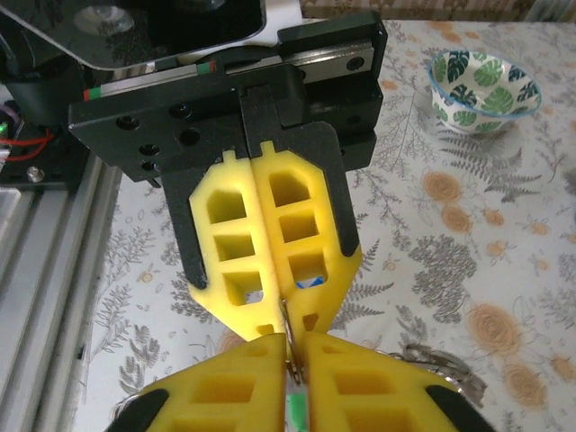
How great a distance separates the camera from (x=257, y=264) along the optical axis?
10.0 cm

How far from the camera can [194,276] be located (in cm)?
10.0

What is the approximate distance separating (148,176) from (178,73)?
0.143 feet

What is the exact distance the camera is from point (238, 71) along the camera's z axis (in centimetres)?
10.0

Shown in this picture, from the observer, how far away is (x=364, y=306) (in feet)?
0.921

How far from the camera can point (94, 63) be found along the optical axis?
0.092 metres

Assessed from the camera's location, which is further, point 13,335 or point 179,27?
point 13,335

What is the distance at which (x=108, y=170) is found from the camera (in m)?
0.355

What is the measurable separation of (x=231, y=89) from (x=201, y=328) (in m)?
0.207

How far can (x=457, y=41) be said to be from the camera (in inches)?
21.40

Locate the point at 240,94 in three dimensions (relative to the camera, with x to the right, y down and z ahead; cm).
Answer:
(-1.5, -3.6, 10.3)

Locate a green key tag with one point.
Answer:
(295, 412)

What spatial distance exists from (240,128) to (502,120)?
35.2 cm

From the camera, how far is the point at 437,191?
35.8 centimetres

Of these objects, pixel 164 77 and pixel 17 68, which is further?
pixel 17 68

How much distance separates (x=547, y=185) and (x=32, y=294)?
1.623 ft

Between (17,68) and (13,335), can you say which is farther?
(17,68)

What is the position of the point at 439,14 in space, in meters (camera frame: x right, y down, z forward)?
(0.280, -0.378, 0.654)
